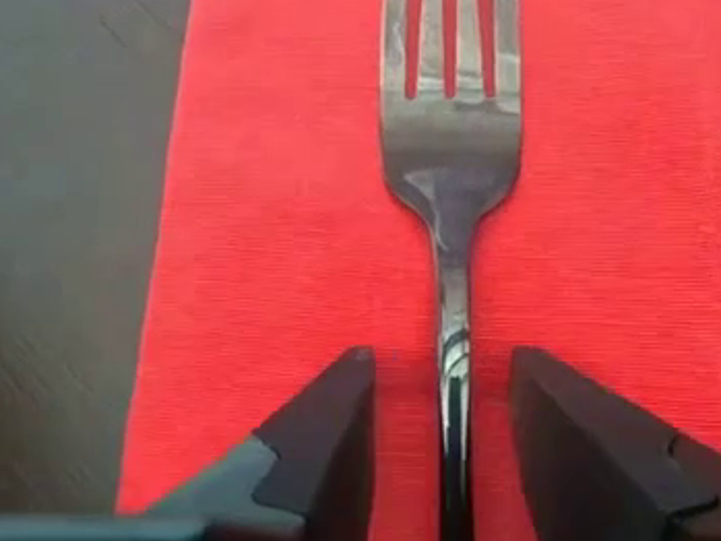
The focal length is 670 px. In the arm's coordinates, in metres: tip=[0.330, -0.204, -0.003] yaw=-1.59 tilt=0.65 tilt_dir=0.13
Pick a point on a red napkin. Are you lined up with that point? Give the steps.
Red napkin: at (666, 261)
Going straight down, the gripper lands at: (456, 382)
Gap right in the image ≈ 0.035 m
Gap up in the image ≈ 0.020 m
Image right, in the arm's axes = (cos(yaw), sin(yaw)) = (cos(-1.59), sin(-1.59)) = (-0.019, -1.000)
Image up, in the arm's axes = (-sin(yaw), cos(yaw)) = (1.000, -0.019)
Move = gap right × image right + gap up × image up = 0.035 × (-0.019, -1.000) + 0.020 × (1.000, -0.019) = (0.019, -0.035) m
New position = tip + move = (0.330, -0.204) + (0.019, -0.035) = (0.349, -0.239) m
Distance to move = √(0.019² + (-0.035)²) = 0.040 m
Lined up (within 0.02 m)? 0.040 ≥ 0.02, so no
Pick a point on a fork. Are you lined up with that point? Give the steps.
Fork: at (449, 126)
Going straight down, the gripper lands at: (456, 382)
Gap right in the image ≈ -0.001 m
Gap up in the image ≈ 0.045 m
Image right, in the arm's axes = (cos(yaw), sin(yaw)) = (cos(-1.59), sin(-1.59)) = (-0.019, -1.000)
Image up, in the arm's axes = (-sin(yaw), cos(yaw)) = (1.000, -0.019)
Move = gap right × image right + gap up × image up = -0.001 × (-0.019, -1.000) + 0.045 × (1.000, -0.019) = (0.045, 0.000) m
New position = tip + move = (0.330, -0.204) + (0.045, 0.000) = (0.375, -0.204) m
Distance to move = √(0.045² + 0.000²) = 0.045 m
Lined up (within 0.02 m)? 0.045 ≥ 0.02, so no
